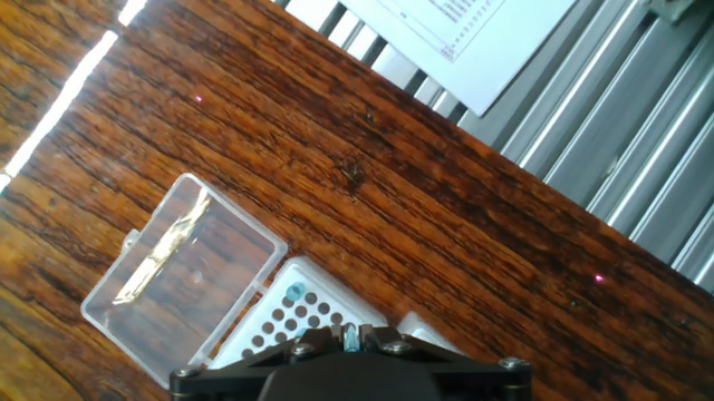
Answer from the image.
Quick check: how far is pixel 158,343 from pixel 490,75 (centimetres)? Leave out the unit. 31.7
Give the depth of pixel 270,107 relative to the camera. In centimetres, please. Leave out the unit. 38.0
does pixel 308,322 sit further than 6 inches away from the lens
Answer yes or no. yes
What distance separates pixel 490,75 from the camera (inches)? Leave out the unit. 15.0
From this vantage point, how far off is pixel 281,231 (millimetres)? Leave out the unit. 378
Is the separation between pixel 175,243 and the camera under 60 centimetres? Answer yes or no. yes
